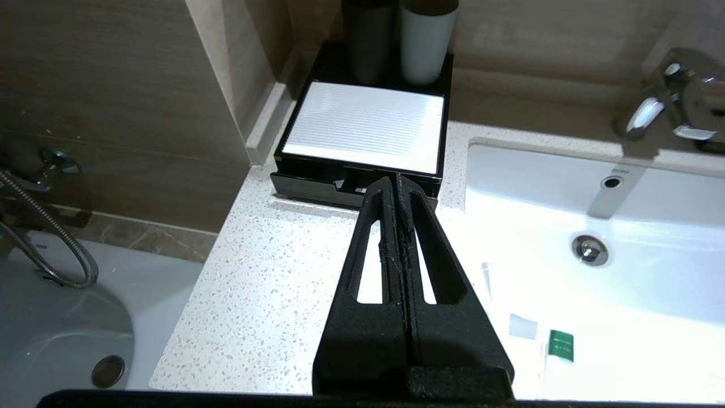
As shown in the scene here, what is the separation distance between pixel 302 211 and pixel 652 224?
589mm

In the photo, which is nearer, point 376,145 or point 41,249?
point 376,145

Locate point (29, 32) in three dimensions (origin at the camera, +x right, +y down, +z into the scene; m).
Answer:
(-0.374, -0.197, 0.411)

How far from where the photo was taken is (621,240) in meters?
0.618

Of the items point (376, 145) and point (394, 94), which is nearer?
point (376, 145)

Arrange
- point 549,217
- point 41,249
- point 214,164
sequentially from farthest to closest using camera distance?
point 41,249, point 549,217, point 214,164

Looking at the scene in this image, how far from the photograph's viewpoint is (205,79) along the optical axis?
0.417m

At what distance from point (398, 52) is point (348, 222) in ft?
0.893

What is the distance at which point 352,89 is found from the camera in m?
0.537

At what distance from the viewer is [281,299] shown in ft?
1.426

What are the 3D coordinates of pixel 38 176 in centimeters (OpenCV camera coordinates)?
(-55.4, -5.4, 62.3)

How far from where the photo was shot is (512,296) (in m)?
0.568

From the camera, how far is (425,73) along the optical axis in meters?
0.532

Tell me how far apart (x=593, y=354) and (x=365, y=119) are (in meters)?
0.455

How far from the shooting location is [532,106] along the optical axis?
1.964ft

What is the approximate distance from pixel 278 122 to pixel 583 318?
1.813 feet

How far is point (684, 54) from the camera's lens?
0.469m

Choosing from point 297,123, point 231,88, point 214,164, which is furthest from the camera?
point 214,164

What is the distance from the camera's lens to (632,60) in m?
0.540

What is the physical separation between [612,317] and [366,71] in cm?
52.0

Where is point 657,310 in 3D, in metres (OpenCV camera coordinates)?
(0.447, 0.155, 0.553)

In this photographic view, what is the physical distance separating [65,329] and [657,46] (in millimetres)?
1111

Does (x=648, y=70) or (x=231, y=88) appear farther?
(x=648, y=70)
